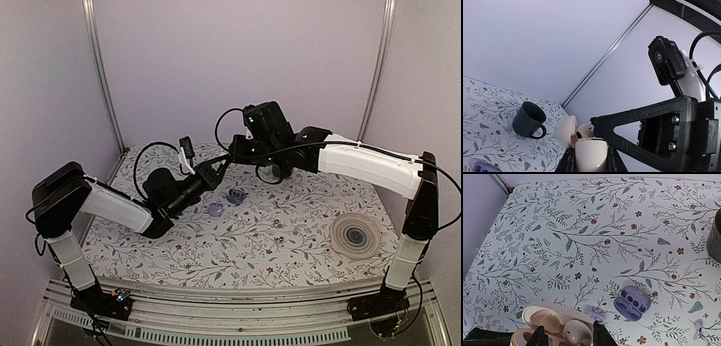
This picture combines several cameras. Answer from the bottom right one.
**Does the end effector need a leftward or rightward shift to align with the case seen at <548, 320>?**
left

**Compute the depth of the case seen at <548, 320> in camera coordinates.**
4.3 in

